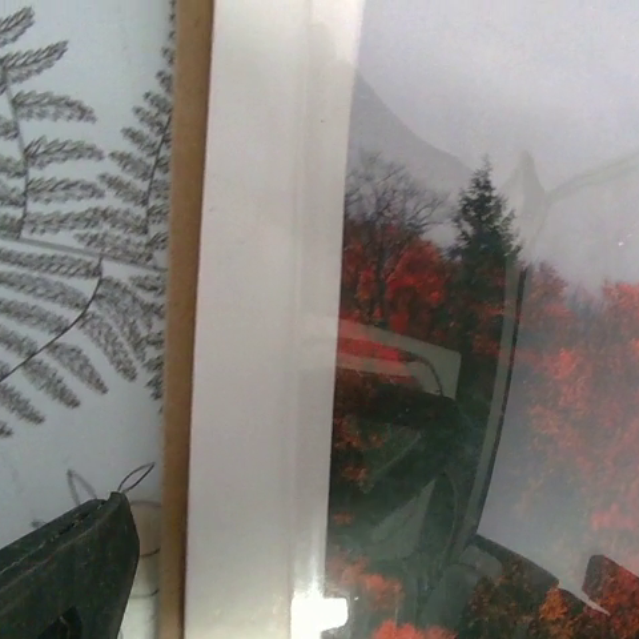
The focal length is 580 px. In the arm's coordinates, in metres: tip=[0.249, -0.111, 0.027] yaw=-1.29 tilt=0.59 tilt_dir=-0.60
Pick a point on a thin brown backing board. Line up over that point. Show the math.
Thin brown backing board: pixel (189, 160)
Going straight down, the gripper lands at: (346, 482)
Gap right in the picture: about -0.028 m
Gap up in the picture: about 0.062 m
Picture right, in the arm's axes = (cos(yaw), sin(yaw)) = (cos(-1.29), sin(-1.29)) = (0.277, -0.961)
Picture up, in the arm's axes = (-sin(yaw), cos(yaw)) = (0.961, 0.277)
Move = gap right * picture right + gap up * picture up = -0.028 * (0.277, -0.961) + 0.062 * (0.961, 0.277) = (0.052, 0.044) m
Target = tip + move = (0.249, -0.111) + (0.052, 0.044) = (0.301, -0.067) m
Length of the move = sqrt(0.052^2 + 0.044^2) = 0.068 m
Already lined up (within 0.02 m)? 0.068 >= 0.02, so no
